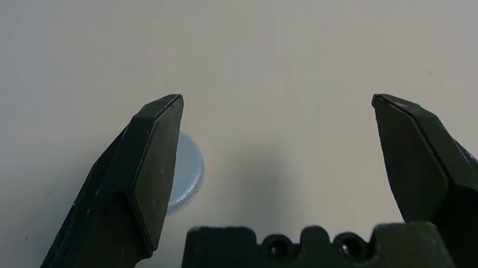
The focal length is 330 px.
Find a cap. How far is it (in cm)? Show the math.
Location: (185, 172)
Edge pixels: (183, 207), (193, 140)
Size in the image = sqrt((193 - 183)^2 + (207 - 140)^2) = 68 px
Actual size ≈ 3.7 cm
Depth = focal length * actual size / size in the image = 330 * 3.7 / 68 = 18.0 cm
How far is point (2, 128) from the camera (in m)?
0.20
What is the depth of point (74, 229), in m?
0.07
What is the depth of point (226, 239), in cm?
6.1
